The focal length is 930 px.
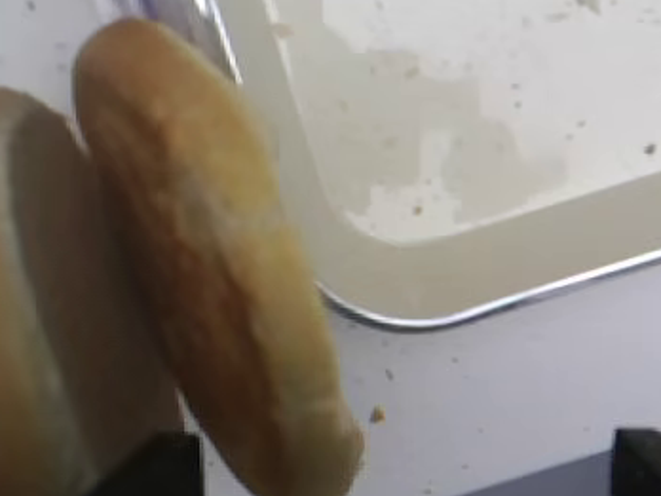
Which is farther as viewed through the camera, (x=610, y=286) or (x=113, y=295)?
(x=610, y=286)

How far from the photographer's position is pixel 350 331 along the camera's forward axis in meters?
0.219

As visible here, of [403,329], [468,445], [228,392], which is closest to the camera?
[228,392]

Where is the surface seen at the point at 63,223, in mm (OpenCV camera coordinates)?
(-40, -4, 145)

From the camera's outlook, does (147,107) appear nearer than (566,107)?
Yes

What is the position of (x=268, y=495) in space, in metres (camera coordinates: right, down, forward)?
(-0.010, 0.042, 0.158)

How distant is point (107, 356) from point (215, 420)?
1.15 inches

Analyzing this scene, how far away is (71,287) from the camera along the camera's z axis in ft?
0.451

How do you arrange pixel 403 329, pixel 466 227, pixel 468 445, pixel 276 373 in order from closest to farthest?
pixel 276 373, pixel 403 329, pixel 466 227, pixel 468 445

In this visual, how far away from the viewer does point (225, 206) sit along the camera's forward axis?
0.414 feet

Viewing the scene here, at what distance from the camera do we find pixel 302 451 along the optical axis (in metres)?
0.135

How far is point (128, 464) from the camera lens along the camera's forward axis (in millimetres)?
107

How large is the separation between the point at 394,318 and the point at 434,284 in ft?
0.049

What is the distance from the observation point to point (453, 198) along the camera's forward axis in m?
0.208

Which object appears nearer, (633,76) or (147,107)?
(147,107)

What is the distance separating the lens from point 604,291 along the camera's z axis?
0.725ft

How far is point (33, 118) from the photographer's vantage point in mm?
145

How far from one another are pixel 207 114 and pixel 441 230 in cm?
9.1

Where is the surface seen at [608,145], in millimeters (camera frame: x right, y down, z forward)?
(63, -23, 207)

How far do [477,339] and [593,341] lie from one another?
29mm

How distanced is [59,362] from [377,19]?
10.5 cm

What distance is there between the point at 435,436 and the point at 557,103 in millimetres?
87

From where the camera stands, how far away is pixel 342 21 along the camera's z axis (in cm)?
19.5
